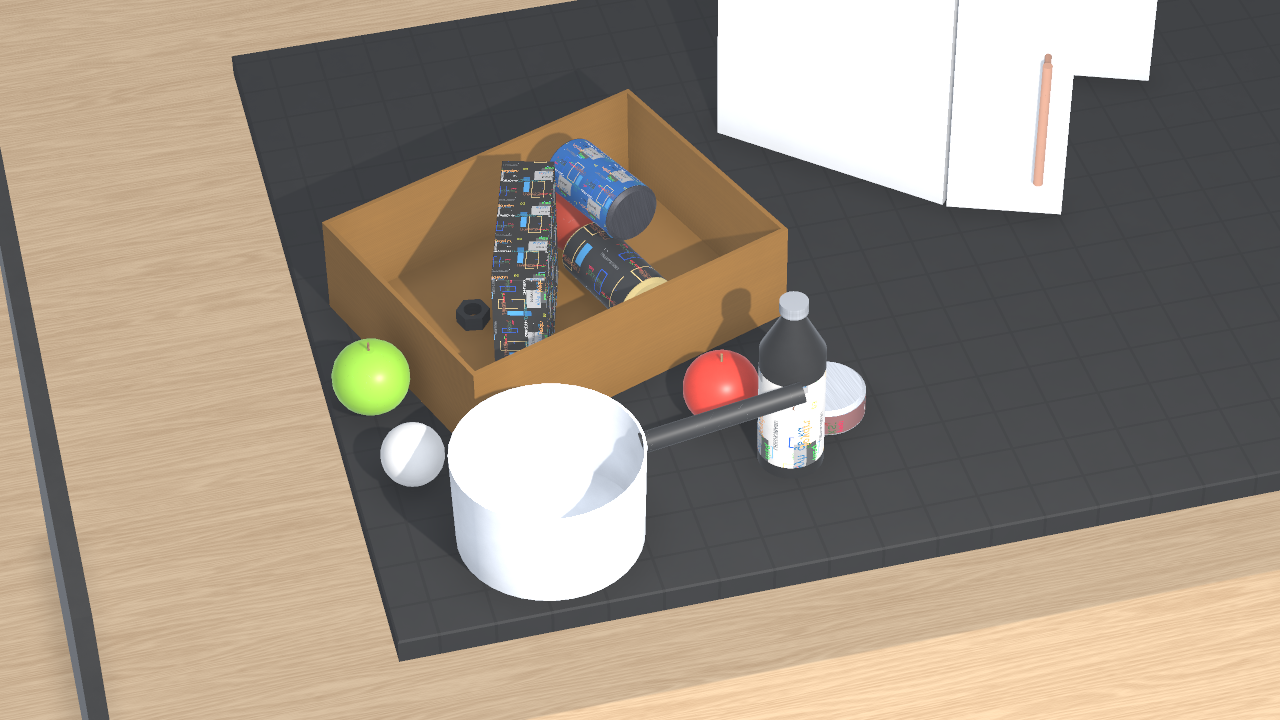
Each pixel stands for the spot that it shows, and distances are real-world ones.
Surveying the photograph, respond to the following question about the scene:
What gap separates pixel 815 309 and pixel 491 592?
54.5 centimetres

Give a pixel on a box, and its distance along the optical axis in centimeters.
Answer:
[524,257], 366.9 centimeters

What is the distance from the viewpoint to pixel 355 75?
4.171 meters

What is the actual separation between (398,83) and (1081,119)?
80.2cm

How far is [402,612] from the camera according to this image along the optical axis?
352.1 cm

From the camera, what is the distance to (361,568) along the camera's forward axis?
4.614 m

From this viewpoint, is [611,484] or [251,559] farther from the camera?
[251,559]

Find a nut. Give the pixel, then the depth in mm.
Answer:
(472, 314), 3848 mm

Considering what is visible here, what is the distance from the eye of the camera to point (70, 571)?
11.122 ft

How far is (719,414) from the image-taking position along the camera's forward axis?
11.623 ft

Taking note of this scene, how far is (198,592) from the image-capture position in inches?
180.50

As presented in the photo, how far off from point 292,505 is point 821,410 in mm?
1274

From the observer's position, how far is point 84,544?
4.652 meters

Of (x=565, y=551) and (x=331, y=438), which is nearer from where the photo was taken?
(x=565, y=551)

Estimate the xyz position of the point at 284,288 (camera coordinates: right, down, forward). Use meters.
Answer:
(-0.507, -0.102, 5.029)

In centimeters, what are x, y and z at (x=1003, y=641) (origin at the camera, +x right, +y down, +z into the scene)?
(46.5, 36.0, 450.5)

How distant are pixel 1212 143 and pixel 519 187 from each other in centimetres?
84.7

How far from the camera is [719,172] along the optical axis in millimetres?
3840

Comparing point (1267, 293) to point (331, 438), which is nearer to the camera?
point (1267, 293)
